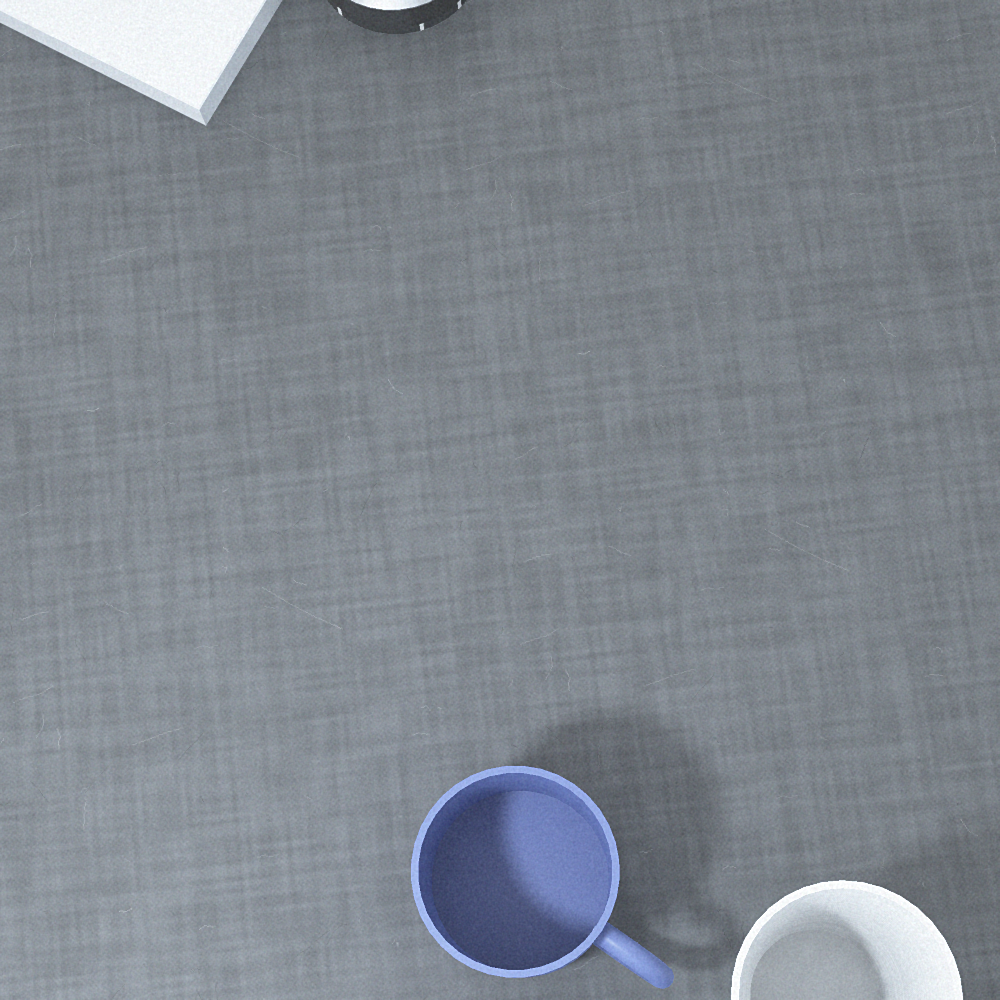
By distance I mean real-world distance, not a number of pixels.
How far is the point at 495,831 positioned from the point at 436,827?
0.056 m

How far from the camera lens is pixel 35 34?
1.014 meters

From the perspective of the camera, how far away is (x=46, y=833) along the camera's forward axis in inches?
36.67

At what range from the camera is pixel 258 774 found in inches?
36.79

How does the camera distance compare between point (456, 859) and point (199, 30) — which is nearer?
point (456, 859)

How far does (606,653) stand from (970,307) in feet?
0.800

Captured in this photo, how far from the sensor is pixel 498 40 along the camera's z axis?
1.016 metres

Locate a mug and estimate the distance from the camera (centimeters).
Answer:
(522, 877), 91.5 centimeters

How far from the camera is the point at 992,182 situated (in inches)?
38.93

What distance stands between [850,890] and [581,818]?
153 mm

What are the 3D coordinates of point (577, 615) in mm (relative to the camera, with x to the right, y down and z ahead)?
(36, 54, 946)

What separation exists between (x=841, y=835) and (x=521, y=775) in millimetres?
164

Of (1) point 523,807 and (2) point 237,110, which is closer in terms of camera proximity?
(1) point 523,807

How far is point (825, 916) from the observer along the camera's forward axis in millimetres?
870

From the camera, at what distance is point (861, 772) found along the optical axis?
92.5 cm

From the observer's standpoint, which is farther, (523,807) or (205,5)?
(205,5)

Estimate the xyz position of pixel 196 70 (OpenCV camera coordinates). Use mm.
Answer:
(-149, -211, 995)

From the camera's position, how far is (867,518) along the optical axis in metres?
0.952
